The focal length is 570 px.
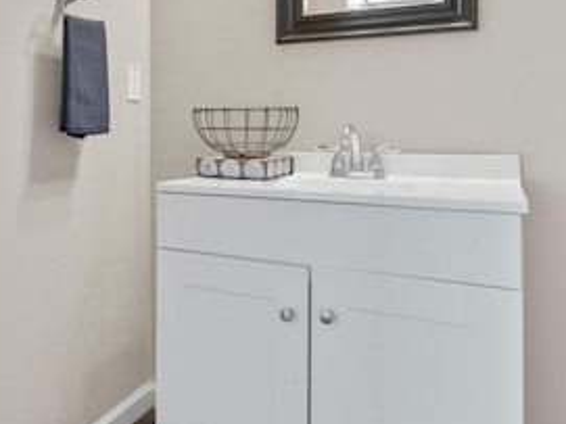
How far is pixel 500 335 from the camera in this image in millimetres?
1158

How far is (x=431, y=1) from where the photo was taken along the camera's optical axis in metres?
1.52

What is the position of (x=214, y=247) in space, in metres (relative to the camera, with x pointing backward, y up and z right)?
(-1.34, -0.08, -0.17)

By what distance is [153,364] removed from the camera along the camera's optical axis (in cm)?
206

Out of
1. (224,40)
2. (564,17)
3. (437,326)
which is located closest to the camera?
(437,326)

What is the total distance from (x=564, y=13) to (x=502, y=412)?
928 millimetres

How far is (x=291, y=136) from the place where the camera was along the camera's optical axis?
1.71 meters

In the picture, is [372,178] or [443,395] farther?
[372,178]

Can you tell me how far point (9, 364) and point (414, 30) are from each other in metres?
1.36

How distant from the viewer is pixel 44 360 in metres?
1.52

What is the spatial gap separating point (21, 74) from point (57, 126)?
19cm

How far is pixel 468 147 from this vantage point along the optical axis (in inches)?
61.0

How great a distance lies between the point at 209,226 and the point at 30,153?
1.73 feet

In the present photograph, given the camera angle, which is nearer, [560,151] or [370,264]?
[370,264]

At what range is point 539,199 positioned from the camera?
59.6 inches

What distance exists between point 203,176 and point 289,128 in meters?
0.34

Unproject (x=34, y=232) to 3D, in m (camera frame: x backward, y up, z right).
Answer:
(-1.44, -0.05, -0.66)

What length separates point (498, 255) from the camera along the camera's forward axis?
114cm

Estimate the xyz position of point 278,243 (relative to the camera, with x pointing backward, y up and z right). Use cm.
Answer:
(-128, -6, -2)

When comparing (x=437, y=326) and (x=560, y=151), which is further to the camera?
(x=560, y=151)

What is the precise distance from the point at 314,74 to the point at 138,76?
59cm

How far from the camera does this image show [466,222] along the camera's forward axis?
3.75 ft

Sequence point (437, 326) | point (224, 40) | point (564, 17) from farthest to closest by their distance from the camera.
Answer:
point (224, 40)
point (564, 17)
point (437, 326)
